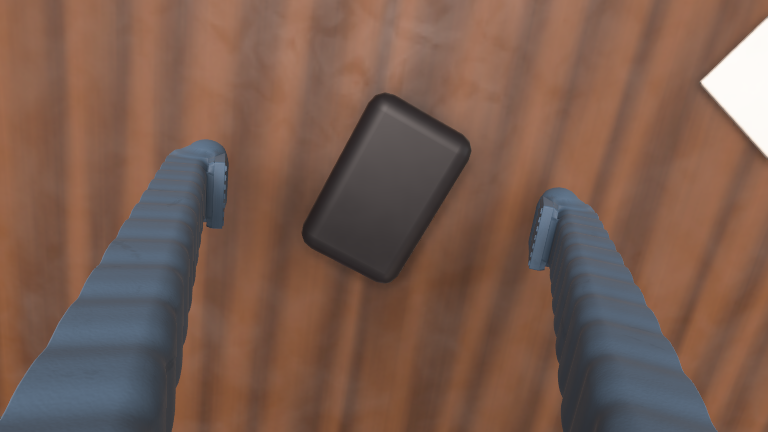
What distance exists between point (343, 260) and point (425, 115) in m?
0.131

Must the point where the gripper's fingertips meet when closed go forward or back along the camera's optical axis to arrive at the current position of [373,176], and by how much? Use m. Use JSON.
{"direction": "forward", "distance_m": 0.059}

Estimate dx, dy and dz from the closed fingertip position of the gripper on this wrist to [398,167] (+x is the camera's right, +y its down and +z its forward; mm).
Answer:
(12, -27, 57)

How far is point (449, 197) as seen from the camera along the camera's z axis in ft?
1.304

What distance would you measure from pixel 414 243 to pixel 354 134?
0.098 m

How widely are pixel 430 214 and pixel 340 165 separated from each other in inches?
3.14

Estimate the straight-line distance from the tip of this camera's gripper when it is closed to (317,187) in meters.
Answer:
0.108

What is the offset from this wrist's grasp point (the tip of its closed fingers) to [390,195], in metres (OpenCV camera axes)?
(0.006, -0.006, 0.063)

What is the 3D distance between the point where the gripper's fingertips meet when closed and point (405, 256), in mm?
93

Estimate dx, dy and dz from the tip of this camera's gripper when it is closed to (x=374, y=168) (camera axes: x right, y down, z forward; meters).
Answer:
(-0.006, -0.026, 0.058)

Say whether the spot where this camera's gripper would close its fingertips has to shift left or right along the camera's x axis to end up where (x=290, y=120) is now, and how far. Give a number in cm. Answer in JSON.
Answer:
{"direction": "left", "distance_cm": 7.4}

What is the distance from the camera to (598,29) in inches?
14.25

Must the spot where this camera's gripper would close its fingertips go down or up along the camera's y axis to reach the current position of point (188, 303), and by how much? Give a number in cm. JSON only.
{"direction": "down", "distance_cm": 3.7}

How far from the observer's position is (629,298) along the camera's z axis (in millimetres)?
152

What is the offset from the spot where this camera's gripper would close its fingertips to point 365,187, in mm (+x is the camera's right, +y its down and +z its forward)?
(-13, -12, 62)

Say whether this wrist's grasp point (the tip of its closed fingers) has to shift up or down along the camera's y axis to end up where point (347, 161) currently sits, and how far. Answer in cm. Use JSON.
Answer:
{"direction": "up", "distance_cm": 3.1}

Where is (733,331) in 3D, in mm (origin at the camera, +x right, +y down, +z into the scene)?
(317, 105, 431)

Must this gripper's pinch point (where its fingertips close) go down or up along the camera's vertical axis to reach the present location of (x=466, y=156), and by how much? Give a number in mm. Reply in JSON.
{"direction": "up", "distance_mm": 35}

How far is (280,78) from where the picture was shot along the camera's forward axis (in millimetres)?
372

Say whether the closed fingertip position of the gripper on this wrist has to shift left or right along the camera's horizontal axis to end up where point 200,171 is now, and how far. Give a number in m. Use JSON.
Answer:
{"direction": "left", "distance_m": 0.093}
